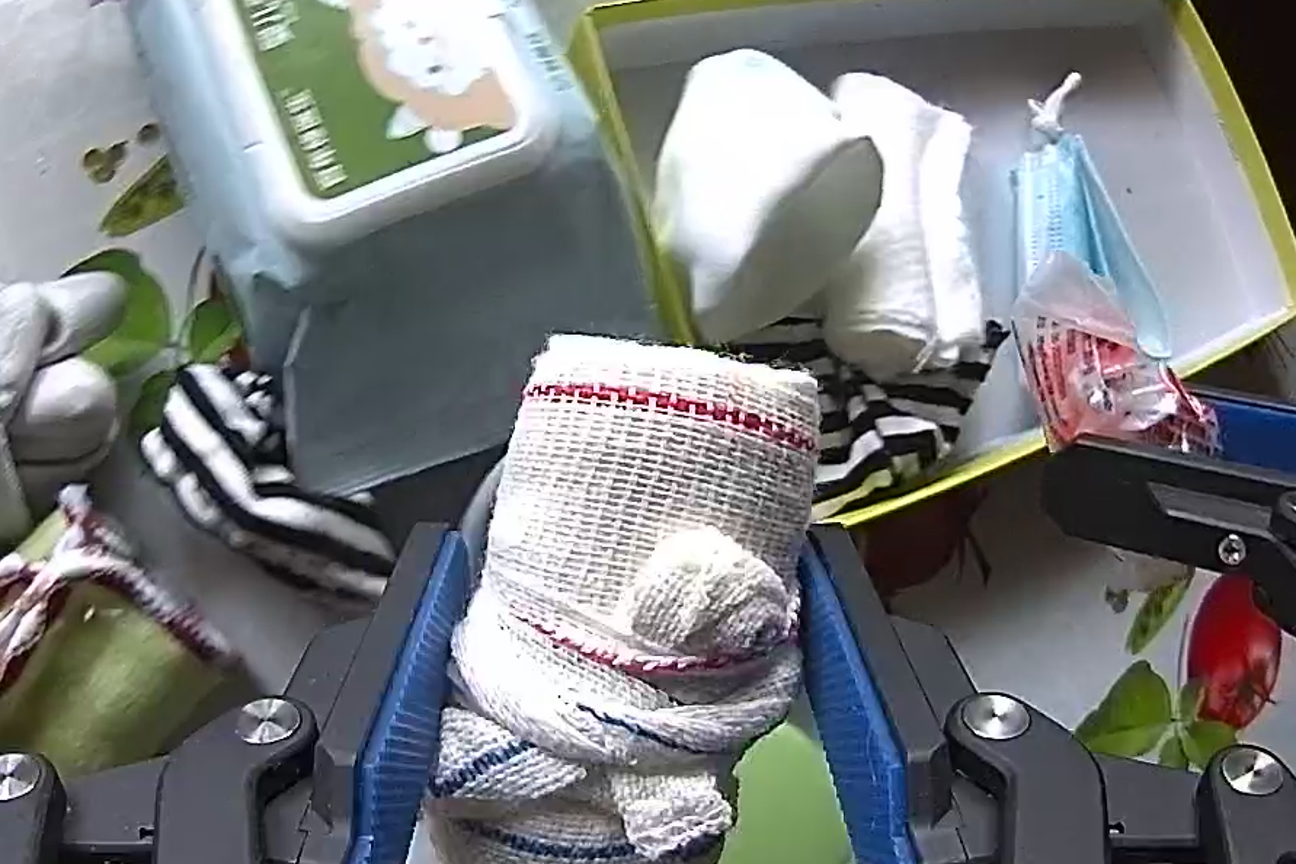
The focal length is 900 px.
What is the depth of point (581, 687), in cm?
9.3
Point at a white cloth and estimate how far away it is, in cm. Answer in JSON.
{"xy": [767, 194], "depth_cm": 19.9}
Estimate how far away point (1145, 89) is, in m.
0.34
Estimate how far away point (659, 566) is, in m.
0.10
